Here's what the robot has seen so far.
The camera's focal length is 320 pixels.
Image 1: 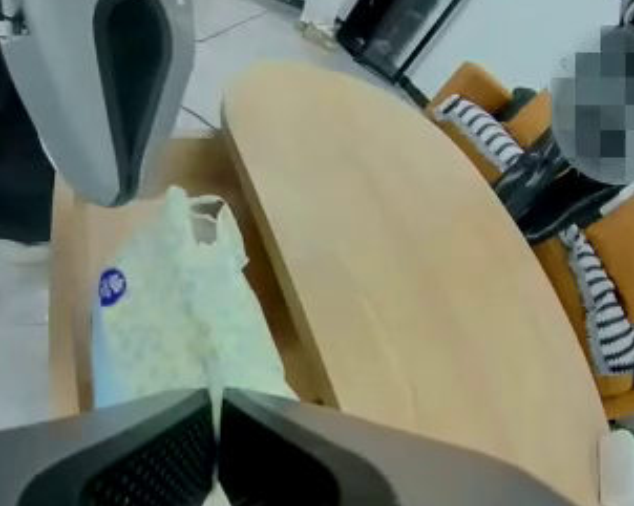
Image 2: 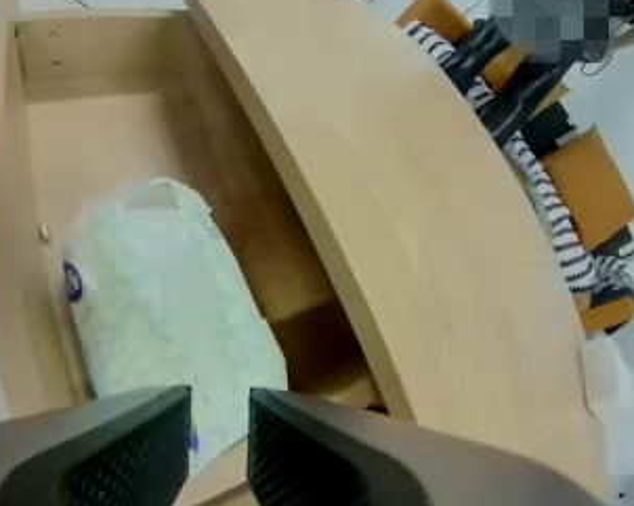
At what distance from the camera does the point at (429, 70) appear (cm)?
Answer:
The point at (429, 70) sits about 48.3 centimetres away.
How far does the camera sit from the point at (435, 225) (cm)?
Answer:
Depth: 23.2 centimetres.
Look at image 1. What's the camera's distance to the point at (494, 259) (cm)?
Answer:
It's roughly 40.3 centimetres from the lens.
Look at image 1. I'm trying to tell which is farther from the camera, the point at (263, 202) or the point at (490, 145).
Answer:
The farther one is the point at (490, 145).
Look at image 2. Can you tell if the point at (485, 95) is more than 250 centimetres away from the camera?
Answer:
no
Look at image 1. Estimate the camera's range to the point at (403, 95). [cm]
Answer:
The depth is 229.7 centimetres.
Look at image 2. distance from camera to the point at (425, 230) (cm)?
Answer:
Roughly 22.0 centimetres from the viewpoint.
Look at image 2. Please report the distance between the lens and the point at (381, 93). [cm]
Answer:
Close to 28.4 centimetres.
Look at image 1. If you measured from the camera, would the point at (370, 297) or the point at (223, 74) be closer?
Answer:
Going with the point at (370, 297).
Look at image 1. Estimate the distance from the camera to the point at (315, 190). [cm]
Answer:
That's 27.3 centimetres.
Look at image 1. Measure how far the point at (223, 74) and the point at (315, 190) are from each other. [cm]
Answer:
It's about 122.3 centimetres.
